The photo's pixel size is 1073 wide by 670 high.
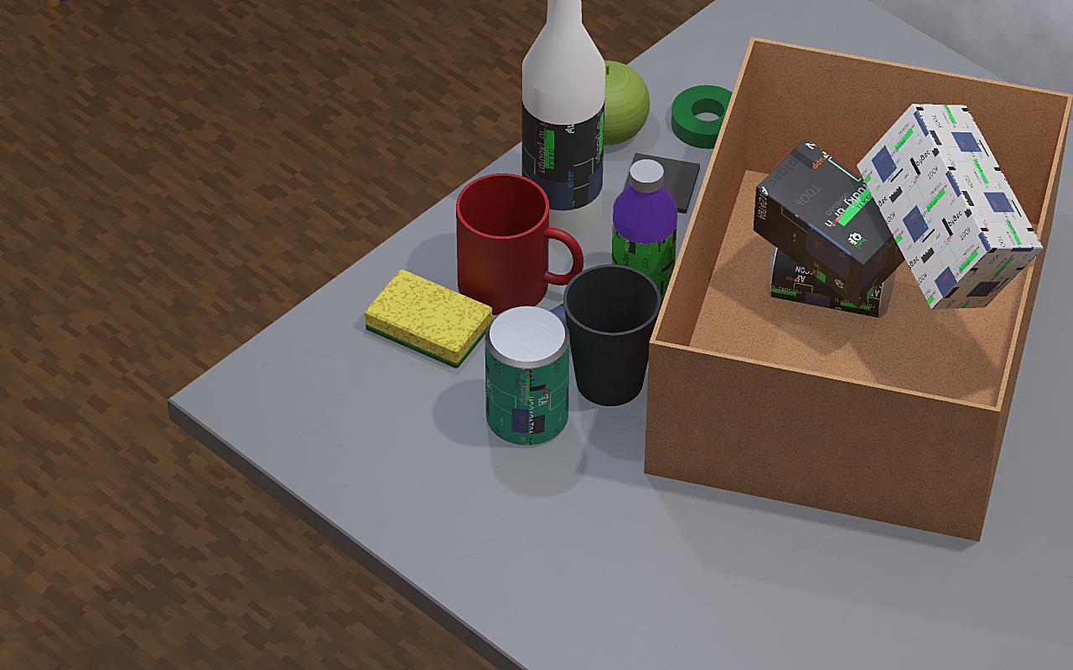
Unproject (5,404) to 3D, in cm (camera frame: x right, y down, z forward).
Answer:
(-64.3, 8.5, 405.1)

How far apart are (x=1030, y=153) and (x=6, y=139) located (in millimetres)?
1714

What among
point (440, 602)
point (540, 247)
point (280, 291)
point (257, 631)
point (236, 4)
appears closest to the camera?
point (440, 602)

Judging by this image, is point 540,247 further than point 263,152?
No

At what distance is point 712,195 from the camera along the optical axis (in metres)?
3.009

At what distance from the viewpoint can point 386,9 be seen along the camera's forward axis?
4544mm

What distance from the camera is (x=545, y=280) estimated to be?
3.081 m

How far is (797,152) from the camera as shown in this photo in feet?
9.835

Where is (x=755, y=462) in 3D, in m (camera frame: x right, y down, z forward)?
(0.190, 0.111, 2.905)

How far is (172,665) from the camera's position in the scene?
12.411 ft

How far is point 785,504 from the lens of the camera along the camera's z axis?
2.930 metres

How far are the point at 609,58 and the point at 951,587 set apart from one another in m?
1.734

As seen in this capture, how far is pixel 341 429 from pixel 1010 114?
0.679 meters

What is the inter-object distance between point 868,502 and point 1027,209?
40.3 cm

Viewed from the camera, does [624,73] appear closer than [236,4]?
Yes

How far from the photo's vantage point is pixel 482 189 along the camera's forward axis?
307.2 cm

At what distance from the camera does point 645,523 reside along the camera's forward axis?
2.916 metres
